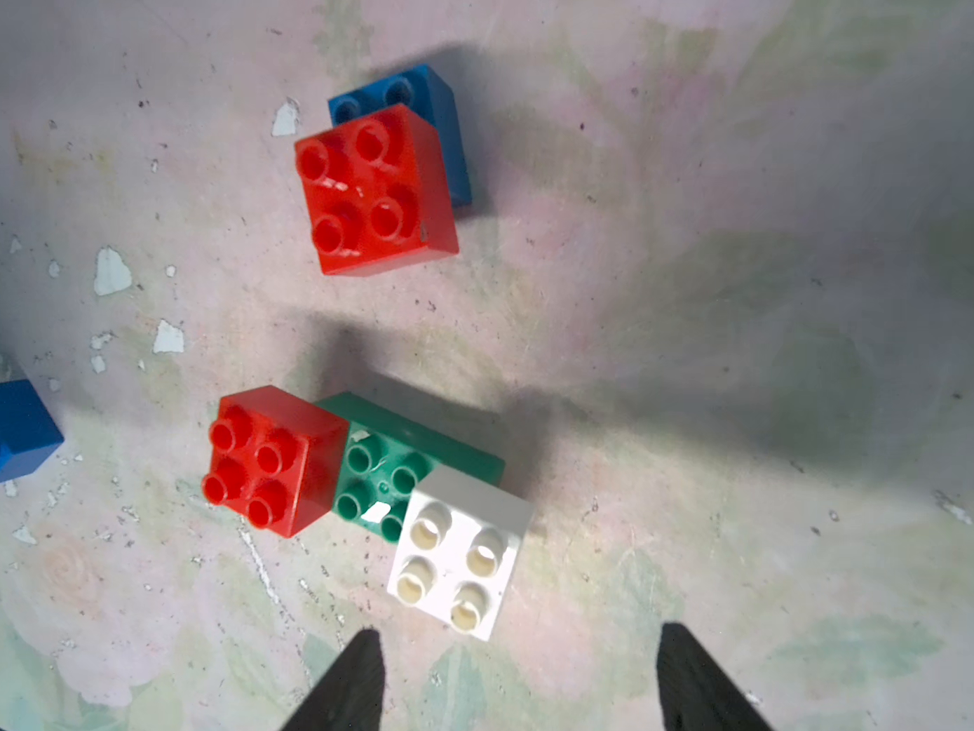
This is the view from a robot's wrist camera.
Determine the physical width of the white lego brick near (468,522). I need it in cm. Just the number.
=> 3.0
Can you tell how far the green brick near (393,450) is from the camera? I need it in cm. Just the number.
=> 14.9
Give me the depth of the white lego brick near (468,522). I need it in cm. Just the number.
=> 12.5
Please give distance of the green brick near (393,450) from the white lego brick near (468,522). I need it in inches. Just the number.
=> 1.5
